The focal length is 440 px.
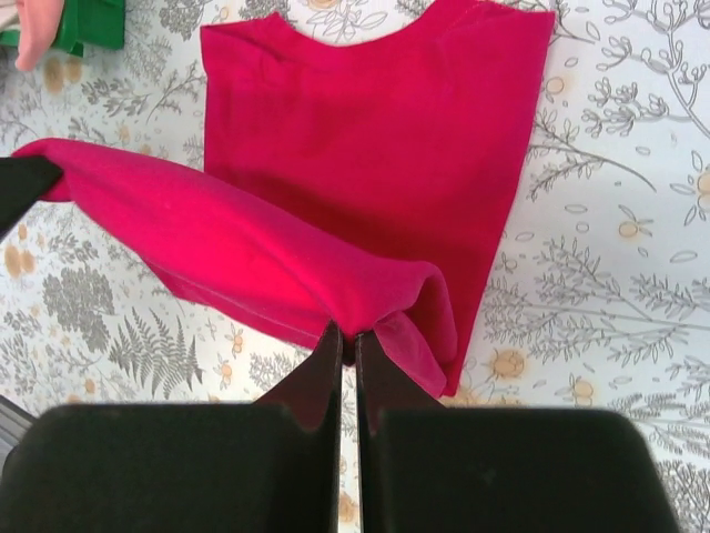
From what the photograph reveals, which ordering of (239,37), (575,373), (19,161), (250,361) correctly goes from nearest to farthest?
(19,161) → (575,373) → (239,37) → (250,361)

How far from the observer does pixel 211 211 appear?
0.592 feet

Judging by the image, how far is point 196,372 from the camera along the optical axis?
0.431 m

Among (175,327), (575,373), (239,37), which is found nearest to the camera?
(575,373)

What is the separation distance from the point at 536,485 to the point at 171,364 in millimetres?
473

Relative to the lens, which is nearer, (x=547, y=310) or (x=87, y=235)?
(x=547, y=310)

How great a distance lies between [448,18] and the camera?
260 millimetres

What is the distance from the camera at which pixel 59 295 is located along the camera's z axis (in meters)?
0.538

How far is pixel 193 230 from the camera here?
186mm

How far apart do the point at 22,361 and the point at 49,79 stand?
0.391 meters

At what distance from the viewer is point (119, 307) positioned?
1.570ft

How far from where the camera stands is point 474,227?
273 millimetres

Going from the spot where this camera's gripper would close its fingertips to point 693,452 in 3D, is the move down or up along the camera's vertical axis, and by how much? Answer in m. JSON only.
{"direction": "down", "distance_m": 0.081}

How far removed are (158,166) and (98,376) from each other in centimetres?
42.4

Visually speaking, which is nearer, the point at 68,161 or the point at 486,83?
the point at 68,161

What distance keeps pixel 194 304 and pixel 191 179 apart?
0.250m

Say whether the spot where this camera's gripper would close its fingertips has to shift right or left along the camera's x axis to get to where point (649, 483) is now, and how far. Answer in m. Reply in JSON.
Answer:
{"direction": "right", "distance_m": 0.022}

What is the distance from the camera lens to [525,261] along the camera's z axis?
26.6 centimetres

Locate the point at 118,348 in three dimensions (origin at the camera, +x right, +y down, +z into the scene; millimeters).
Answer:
(-270, 87, 492)

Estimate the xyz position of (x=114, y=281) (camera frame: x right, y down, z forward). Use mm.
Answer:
(-264, 11, 475)

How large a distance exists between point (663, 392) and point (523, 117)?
17.4cm

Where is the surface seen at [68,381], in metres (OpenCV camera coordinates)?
(-0.373, 0.142, 0.559)

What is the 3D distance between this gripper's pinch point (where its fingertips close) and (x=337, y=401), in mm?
70

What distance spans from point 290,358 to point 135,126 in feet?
0.892

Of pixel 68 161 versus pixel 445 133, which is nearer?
pixel 68 161

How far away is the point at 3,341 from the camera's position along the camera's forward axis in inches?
24.94

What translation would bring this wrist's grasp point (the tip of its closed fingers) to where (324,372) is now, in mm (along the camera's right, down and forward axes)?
(-5, 3, -54)
